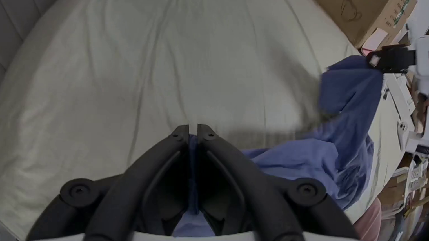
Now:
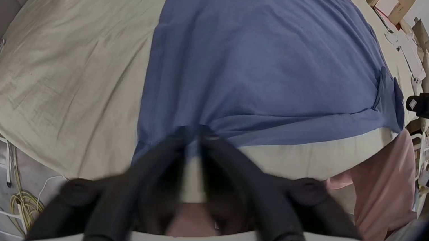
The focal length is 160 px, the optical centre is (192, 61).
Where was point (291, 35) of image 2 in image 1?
hidden
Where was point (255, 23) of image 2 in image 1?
hidden
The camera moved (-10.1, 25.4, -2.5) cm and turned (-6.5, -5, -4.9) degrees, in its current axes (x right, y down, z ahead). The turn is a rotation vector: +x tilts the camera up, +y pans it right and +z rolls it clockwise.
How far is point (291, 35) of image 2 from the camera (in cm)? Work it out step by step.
Match in image 1: hidden, so can't triangulate
Depth: about 25.1 cm
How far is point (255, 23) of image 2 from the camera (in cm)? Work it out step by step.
Match in image 1: hidden, so can't triangulate
Depth: about 25.8 cm
